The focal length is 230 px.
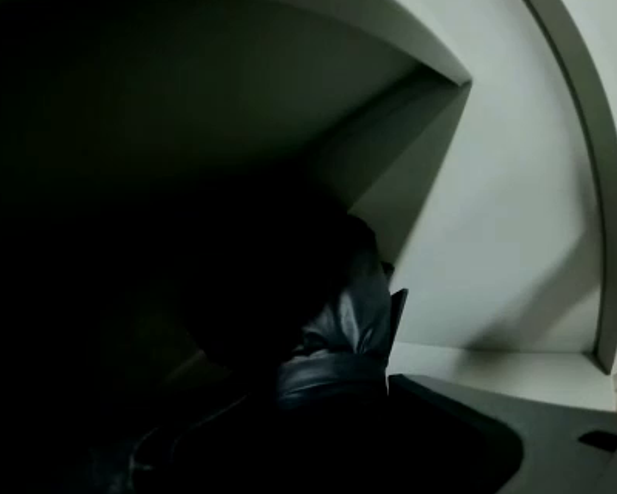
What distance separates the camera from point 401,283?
18.9 cm

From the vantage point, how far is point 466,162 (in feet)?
0.375

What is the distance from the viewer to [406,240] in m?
0.168

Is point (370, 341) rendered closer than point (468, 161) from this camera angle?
Yes

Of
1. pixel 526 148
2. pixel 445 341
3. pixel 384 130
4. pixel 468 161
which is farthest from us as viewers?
pixel 445 341

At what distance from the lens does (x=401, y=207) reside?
0.159 m

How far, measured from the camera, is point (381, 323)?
0.096 meters

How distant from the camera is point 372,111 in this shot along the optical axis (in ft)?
0.460

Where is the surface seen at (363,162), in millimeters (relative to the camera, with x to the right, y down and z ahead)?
(39, -62, 164)

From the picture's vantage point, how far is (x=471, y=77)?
90 mm

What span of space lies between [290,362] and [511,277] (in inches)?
5.73

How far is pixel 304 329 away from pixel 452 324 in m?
0.156

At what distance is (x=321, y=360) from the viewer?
0.253 ft

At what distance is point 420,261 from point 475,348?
0.096m

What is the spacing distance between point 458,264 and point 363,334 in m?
0.102

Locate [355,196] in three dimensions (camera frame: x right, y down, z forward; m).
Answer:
(0.037, -0.041, 0.184)

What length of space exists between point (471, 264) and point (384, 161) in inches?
3.66

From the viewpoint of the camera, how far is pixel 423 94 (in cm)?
11.4

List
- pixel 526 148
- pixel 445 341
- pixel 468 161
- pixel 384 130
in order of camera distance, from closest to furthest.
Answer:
pixel 526 148 → pixel 468 161 → pixel 384 130 → pixel 445 341

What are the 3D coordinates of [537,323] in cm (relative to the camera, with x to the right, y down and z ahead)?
(15.9, 5.1, 11.4)

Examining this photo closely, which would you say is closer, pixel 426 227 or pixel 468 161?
pixel 468 161

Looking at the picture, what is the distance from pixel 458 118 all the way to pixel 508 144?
0.099 ft

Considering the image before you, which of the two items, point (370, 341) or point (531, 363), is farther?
point (531, 363)
